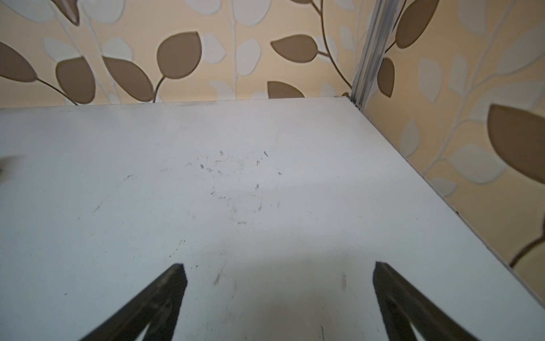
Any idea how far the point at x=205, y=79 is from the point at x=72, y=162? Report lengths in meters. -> Looks like 0.279m.
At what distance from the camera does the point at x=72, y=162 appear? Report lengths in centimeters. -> Around 28.2cm.
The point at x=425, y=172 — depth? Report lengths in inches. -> The camera is 13.9in from the point at x=425, y=172.
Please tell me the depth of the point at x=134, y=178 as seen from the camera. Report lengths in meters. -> About 0.263m.
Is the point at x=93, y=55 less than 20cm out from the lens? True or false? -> false
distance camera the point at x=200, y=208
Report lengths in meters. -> Approximately 0.232m.
